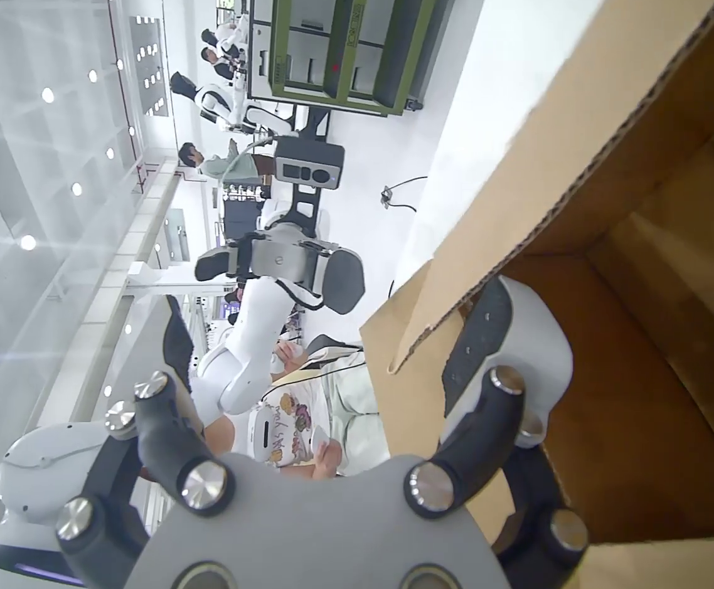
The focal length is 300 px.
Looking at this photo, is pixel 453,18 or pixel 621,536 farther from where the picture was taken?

pixel 453,18

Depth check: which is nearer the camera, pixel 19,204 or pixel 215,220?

pixel 19,204

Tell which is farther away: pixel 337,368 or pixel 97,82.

pixel 97,82

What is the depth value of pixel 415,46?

1.25 m

